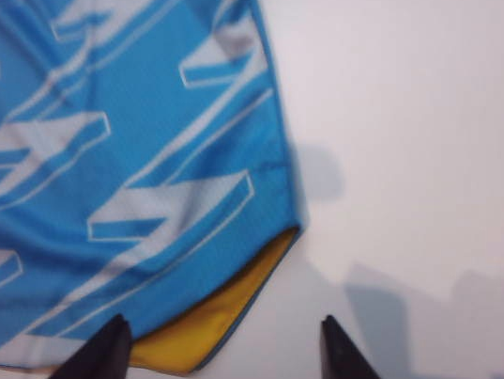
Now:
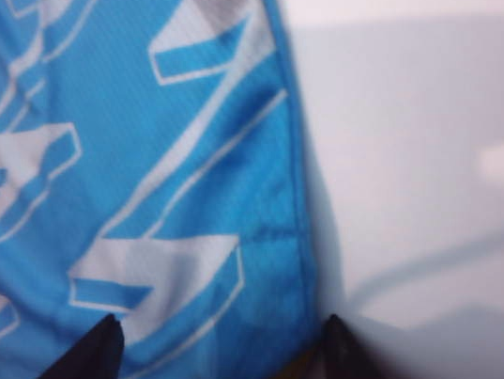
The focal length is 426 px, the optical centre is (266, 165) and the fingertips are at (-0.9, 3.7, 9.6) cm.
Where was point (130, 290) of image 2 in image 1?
[146, 223]
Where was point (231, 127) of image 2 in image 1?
[235, 111]
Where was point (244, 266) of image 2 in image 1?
[253, 183]
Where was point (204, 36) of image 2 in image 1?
[221, 60]
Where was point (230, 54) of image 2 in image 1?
[238, 71]
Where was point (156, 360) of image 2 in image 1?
[165, 267]
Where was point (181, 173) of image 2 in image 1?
[197, 140]
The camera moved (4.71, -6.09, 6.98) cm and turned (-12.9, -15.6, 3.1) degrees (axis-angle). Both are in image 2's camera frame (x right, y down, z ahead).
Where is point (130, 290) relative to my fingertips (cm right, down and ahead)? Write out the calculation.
Same point in image 1: (146, 223)
Lens distortion: small
Without the rotation = (146, 223) rotated by (12.9, 15.6, -3.1) degrees = (266, 129)
Disparity in y = 129 − 290 = -161 px
Pixels from centre = 129 − 165 = -36 px
Depth = (focal length × move down − pixels from centre × move ahead) / disparity = (426 × (-6.09) − (-36) × 6.98) / (-161) = (-2594.34 − (-251.28)) / (-161) = -2343.06 / (-161) = 14.6 cm
Right of the camera = (x − centre x) × depth / focal length = (130 − 266) × 14.6 / 426 = -4.7 cm
Down from the camera = (y − centre y) × depth / focal length = (290 − 165) × 14.6 / 426 = 4.3 cm
Offset = (right, down, depth) − fingertips = (-4.7, 4.3, 14.6) − (-0.9, 3.7, 9.6) = (-3.8, 0.6, 5.0) cm
Would the fingertips close on that exact spot? no
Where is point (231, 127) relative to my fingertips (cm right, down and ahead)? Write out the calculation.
Same point in image 1: (235, 111)
Lens distortion: small
Without the rotation = (235, 111) rotated by (12.9, 15.6, -3.1) degrees = (348, 5)
Disparity in y = 5 − 127 = -122 px
Pixels from centre = 5 − 165 = -160 px
Depth = (focal length × move down − pixels from centre × move ahead) / disparity = (426 × (-6.09) − (-160) × 6.98) / (-122) = (-2594.34 − (-1116.8)) / (-122) = -1477.54 / (-122) = 12.1 cm
Right of the camera = (x − centre x) × depth / focal length = (231 − 266) × 12.1 / 426 = -1.0 cm
Down from the camera = (y − centre y) × depth / focal length = (127 − 165) × 12.1 / 426 = -1.1 cm
Offset = (right, down, depth) − fingertips = (-1.0, -1.1, 12.1) − (-0.9, 3.7, 9.6) = (-0.1, -4.8, 2.5) cm
Would the fingertips close on that exact spot? no
